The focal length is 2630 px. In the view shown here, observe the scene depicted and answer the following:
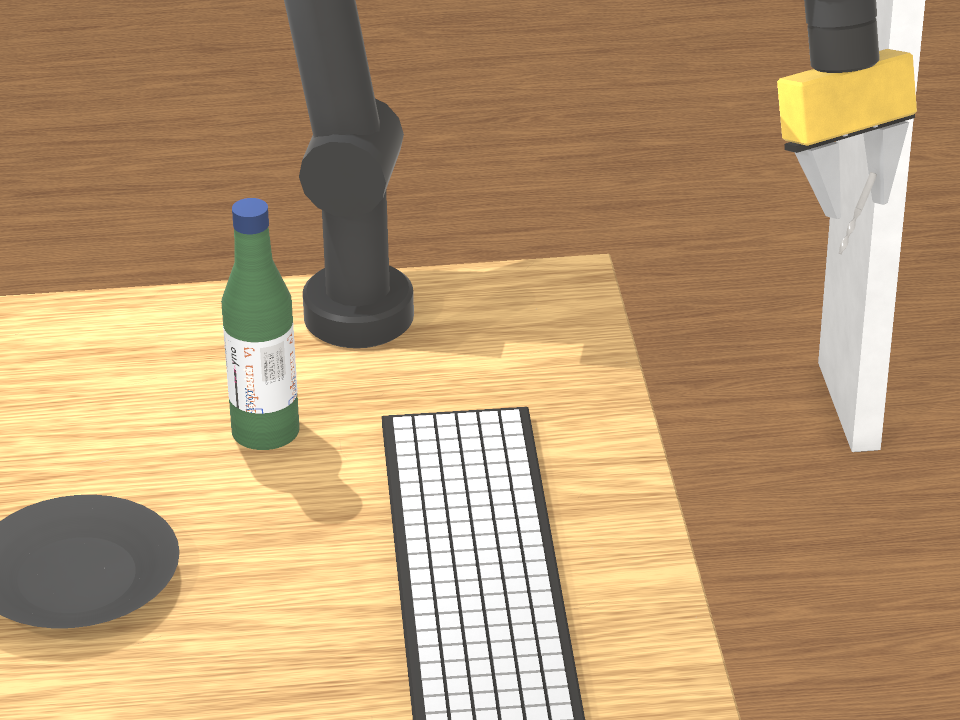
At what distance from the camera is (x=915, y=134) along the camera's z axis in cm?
451.7

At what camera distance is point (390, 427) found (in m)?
2.298

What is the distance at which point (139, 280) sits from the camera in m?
4.169

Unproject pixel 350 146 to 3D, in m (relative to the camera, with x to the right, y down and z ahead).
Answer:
(-0.113, -0.187, 2.300)

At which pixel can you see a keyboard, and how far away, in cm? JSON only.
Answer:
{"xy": [477, 569], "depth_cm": 214.0}

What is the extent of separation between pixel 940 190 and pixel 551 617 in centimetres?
243.8

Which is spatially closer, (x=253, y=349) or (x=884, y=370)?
(x=253, y=349)

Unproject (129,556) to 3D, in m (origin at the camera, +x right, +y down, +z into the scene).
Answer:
(-0.290, 0.162, 2.173)

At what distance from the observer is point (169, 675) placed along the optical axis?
2060 millimetres

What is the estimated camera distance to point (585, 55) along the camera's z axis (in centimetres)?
475.5

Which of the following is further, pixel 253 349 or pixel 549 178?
pixel 549 178

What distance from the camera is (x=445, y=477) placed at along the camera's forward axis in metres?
2.234

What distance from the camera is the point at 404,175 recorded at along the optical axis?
4.422 m

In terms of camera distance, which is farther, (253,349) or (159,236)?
(159,236)

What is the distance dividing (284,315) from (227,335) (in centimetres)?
5.4

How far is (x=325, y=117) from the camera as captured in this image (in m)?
2.303

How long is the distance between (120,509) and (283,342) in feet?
0.648

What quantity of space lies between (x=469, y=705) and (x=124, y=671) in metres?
0.278
